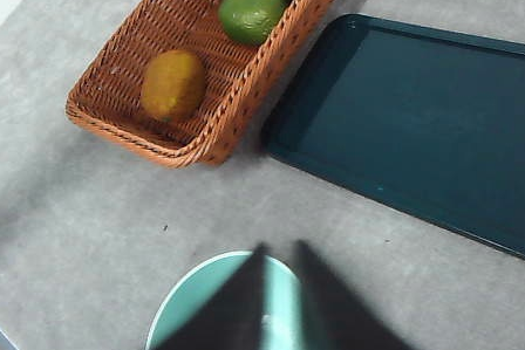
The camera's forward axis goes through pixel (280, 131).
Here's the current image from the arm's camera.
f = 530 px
1. What is the position of the golden oval fruit expressed in the camera frame? Axes: x right, y down, z forward. Answer in cm.
(-9.6, -4.3, 47.8)
